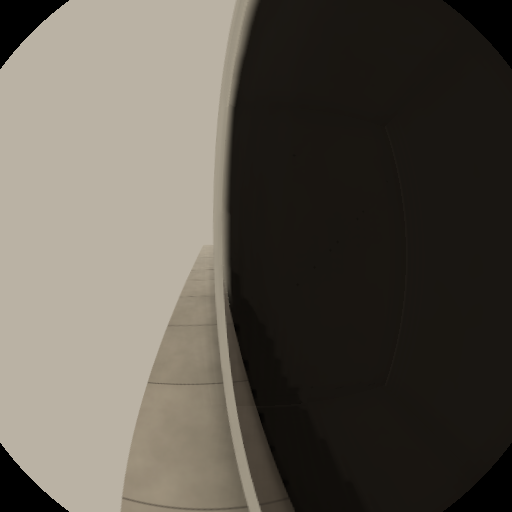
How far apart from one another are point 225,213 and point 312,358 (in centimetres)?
86.9

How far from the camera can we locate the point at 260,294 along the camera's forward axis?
25.5 cm

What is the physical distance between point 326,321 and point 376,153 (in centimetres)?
9.0

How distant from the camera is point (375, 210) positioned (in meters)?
0.064

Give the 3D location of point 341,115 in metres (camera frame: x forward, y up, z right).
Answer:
(0.073, 0.073, 0.044)

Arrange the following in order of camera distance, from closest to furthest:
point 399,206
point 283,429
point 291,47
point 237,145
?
1. point 399,206
2. point 291,47
3. point 283,429
4. point 237,145

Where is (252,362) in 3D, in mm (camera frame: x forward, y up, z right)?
(329, -205, -7)

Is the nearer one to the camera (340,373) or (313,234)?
(340,373)

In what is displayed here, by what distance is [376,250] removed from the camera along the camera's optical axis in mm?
65

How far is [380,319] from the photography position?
6.1 centimetres

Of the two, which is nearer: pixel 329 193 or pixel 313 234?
pixel 329 193

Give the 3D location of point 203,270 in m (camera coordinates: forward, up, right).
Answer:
(1.496, -0.117, -0.423)

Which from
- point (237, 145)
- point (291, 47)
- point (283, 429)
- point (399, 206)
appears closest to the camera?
point (399, 206)

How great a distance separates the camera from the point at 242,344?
17.91 inches

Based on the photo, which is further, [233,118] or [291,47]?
[233,118]

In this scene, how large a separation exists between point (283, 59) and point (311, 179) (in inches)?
6.29

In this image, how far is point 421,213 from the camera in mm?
43

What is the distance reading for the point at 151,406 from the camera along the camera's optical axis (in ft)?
0.890

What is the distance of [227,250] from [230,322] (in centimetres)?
30.4

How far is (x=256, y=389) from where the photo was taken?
0.984 feet

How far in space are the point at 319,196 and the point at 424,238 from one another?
7.1 centimetres

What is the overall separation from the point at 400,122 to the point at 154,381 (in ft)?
1.819

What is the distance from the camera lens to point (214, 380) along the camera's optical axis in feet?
1.267
